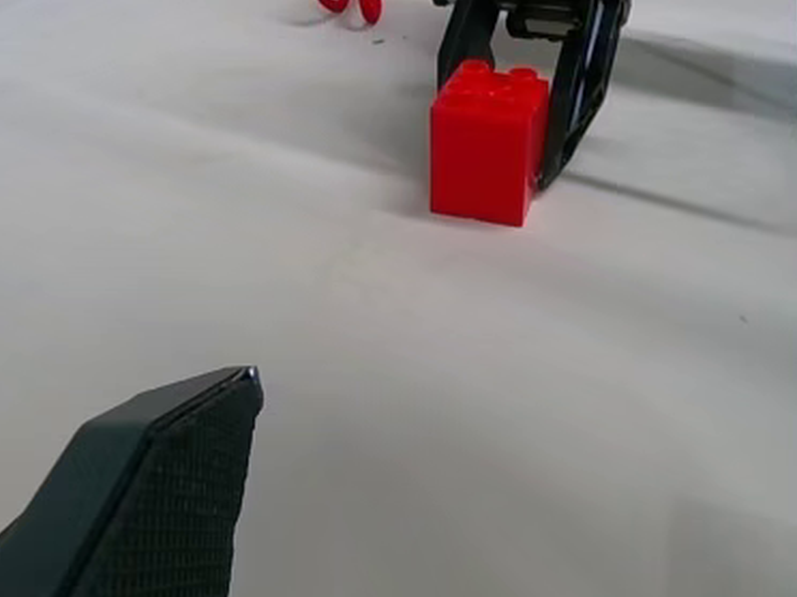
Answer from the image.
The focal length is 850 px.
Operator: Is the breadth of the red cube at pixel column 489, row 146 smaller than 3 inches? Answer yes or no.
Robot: Yes.
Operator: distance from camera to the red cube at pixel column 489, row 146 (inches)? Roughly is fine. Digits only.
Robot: 10
